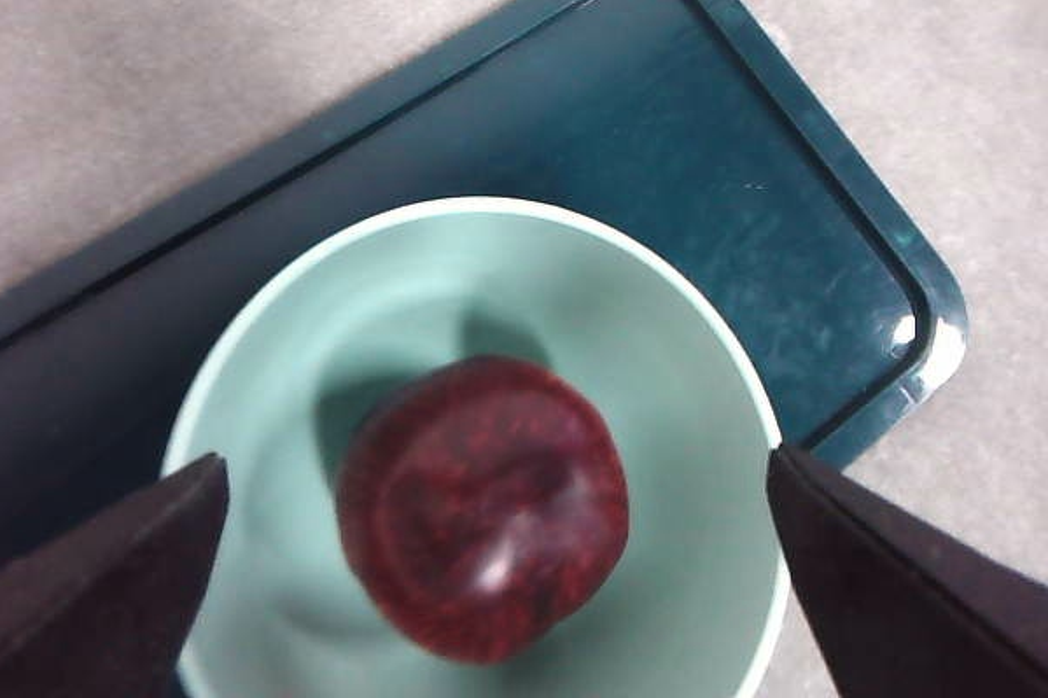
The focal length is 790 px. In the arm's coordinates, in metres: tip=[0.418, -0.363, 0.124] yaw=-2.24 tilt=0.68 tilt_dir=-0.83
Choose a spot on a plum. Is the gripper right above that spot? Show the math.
Plum: pixel (483, 511)
Spot straight below the gripper: (485, 483)
Gap right in the image ~ 0.000 m
Gap up in the image ~ -0.005 m
Image right, in the arm's axes = (cos(yaw), sin(yaw)) = (cos(-2.24), sin(-2.24)) = (-0.620, -0.784)
Image up, in the arm's axes = (-sin(yaw), cos(yaw)) = (0.784, -0.620)
Move = gap right * image right + gap up * image up = 0.000 * (-0.620, -0.784) + (-0.005) * (0.784, -0.620) = (-0.004, 0.003) m
Target = tip + move = (0.418, -0.363) + (-0.004, 0.003) = (0.414, -0.360) m
Distance to move = sqrt((-0.004)**2 + 0.003**2) = 0.005 m
Lined up (within 0.02 m)? 0.005 < 0.02, so yes
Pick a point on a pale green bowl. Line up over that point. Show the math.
Pale green bowl: pixel (663, 366)
Spot straight below the gripper: (485, 483)
Gap right in the image ~ 0.042 m
Gap up in the image ~ 0.027 m
Image right, in the arm's axes = (cos(yaw), sin(yaw)) = (cos(-2.24), sin(-2.24)) = (-0.620, -0.784)
Image up, in the arm's axes = (-sin(yaw), cos(yaw)) = (0.784, -0.620)
Move = gap right * image right + gap up * image up = 0.042 * (-0.620, -0.784) + 0.027 * (0.784, -0.620) = (-0.005, -0.050) m
Target = tip + move = (0.418, -0.363) + (-0.005, -0.050) = (0.413, -0.413) m
Distance to move = sqrt((-0.005)**2 + (-0.050)**2) = 0.050 m
Already lined up (within 0.02 m)? 0.050 >= 0.02, so no
